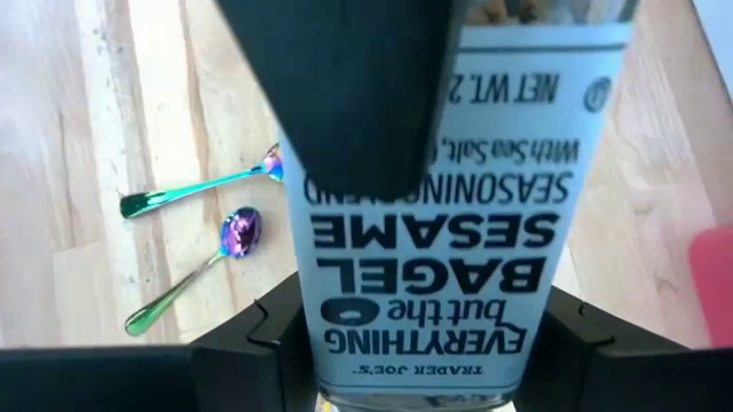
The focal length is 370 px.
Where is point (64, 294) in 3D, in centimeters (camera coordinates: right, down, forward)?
(-23.2, 6.6, 28.0)

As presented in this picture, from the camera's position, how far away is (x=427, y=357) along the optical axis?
70mm

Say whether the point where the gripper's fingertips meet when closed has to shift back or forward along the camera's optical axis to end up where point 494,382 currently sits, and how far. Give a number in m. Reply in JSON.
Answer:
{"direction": "back", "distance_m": 0.037}

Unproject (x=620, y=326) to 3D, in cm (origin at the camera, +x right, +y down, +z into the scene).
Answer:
(4.4, 2.1, 6.4)

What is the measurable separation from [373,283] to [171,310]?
0.26m

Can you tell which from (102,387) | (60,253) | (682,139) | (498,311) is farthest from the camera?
(60,253)

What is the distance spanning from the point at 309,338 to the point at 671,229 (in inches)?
10.68

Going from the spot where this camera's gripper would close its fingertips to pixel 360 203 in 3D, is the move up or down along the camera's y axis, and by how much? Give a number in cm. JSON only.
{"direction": "up", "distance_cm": 1.9}

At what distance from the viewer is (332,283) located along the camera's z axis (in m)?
0.06

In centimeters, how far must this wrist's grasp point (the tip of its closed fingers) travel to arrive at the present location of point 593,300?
19.5

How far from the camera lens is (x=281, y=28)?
0.03 metres

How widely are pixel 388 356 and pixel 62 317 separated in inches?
12.58

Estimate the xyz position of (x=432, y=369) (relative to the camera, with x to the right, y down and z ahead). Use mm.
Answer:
(12, 31, 72)

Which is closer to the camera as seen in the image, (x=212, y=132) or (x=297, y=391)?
(x=297, y=391)

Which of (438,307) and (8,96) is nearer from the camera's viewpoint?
(438,307)

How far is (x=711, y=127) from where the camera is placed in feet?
0.80

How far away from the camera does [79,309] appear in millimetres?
277

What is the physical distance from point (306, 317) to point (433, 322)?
24 mm

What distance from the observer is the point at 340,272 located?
0.200 ft

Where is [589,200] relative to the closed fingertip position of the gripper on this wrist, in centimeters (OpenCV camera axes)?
(13.8, -2.4, 13.8)

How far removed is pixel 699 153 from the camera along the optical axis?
0.797 feet

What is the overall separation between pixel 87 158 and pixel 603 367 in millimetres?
353

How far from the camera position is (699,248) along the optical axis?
23.1 centimetres

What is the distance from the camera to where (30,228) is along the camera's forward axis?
11.34 inches

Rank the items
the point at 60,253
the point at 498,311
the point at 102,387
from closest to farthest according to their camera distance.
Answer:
the point at 102,387 < the point at 498,311 < the point at 60,253

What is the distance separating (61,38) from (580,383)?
0.41m
